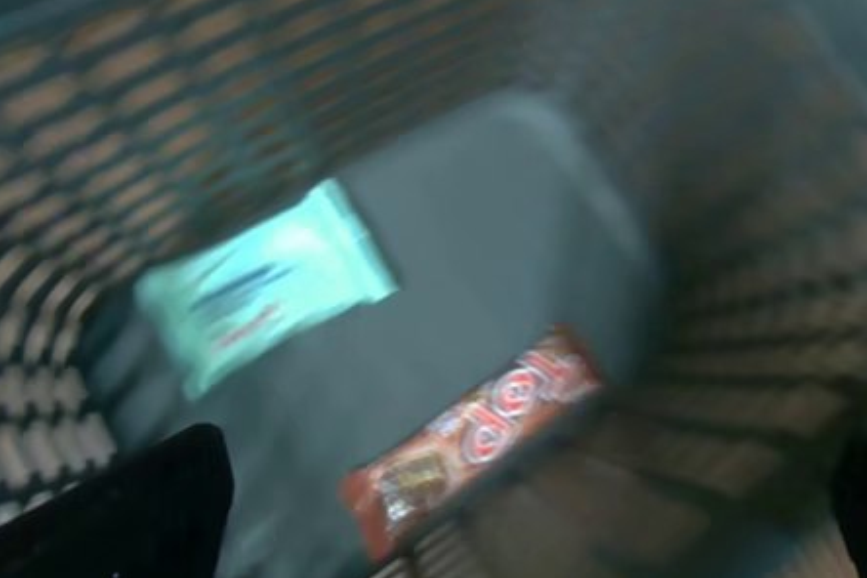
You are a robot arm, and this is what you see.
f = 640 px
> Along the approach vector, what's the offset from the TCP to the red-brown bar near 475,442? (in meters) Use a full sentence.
For the fingertips to be even with the red-brown bar near 475,442, the arm must advance 0.227 m.
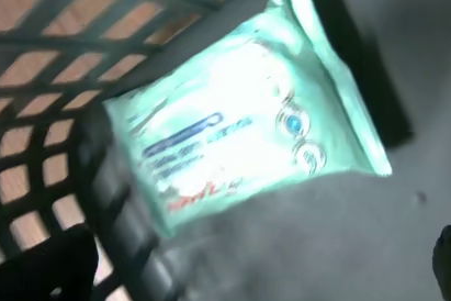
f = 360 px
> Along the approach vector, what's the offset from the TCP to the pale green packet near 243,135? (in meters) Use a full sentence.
For the fingertips to be even with the pale green packet near 243,135, the arm must advance 0.062 m.
